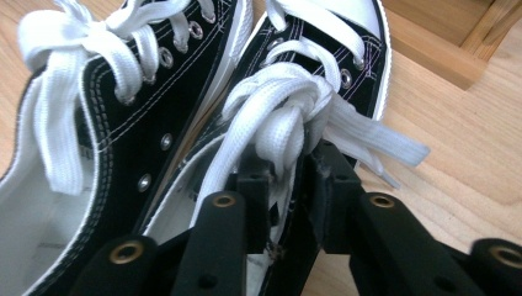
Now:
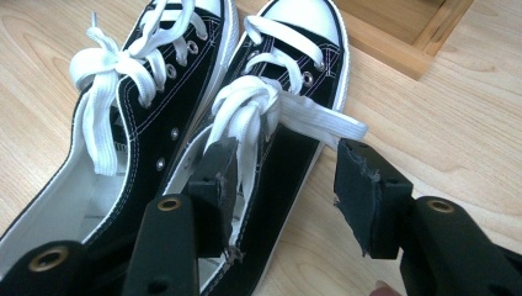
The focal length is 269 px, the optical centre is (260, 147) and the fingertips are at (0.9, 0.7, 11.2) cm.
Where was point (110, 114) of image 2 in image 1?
[74, 110]
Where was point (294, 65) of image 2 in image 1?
[331, 60]
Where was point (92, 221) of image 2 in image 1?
[50, 251]
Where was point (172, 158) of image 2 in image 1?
[161, 175]
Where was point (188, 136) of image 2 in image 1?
[184, 148]
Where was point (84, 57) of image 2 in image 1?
[37, 22]
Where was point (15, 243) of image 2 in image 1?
out of view
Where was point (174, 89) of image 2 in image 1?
[168, 81]
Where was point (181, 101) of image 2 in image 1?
[177, 99]
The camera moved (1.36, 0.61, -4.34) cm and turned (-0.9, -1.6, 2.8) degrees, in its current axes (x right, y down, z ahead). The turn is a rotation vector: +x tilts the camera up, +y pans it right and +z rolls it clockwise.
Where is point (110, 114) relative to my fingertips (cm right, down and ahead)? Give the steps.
Match in image 1: (74, 110)
Lens distortion: small
With the camera's turn undone = (74, 110) rotated by (0.9, 1.6, -2.8) degrees = (83, 115)
Parallax in x = 83 - 110 = -27 px
Pixels from centre = 83 - 260 = -177 px
Depth = (focal length * move right - pixels from centre * move ahead) / parallax = (269 * 1.36 - (-177) * (-4.34)) / (-27) = (365.84 - 768.18) / (-27) = -402.34 / (-27) = 14.9 cm
Right of the camera = (x - centre x) * depth / focal length = (110 - 260) * 14.9 / 269 = -8.3 cm
Down from the camera = (y - centre y) * depth / focal length = (114 - 147) * 14.9 / 269 = -1.8 cm
From the fingertips = (right, down, depth) - fingertips = (-8.3, -1.8, 14.9) - (0.9, 0.7, 11.2) = (-9.2, -2.5, 3.7) cm
Between the fingers? no
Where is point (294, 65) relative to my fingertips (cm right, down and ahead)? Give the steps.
Match in image 1: (331, 60)
Lens distortion: small
With the camera's turn undone = (331, 60) rotated by (0.9, 1.6, -2.8) degrees = (335, 51)
Parallax in x = 335 - 294 = 41 px
Pixels from centre = 335 - 260 = 75 px
Depth = (focal length * move right - pixels from centre * move ahead) / parallax = (269 * 1.36 - 75 * (-4.34)) / 41 = (365.84 - (-325.5)) / 41 = 691.34 / 41 = 16.9 cm
Right of the camera = (x - centre x) * depth / focal length = (294 - 260) * 16.9 / 269 = 2.1 cm
Down from the camera = (y - centre y) * depth / focal length = (65 - 147) * 16.9 / 269 = -5.2 cm
From the fingertips = (right, down, depth) - fingertips = (2.1, -5.2, 16.9) - (0.9, 0.7, 11.2) = (1.2, -5.9, 5.7) cm
Between the fingers? no
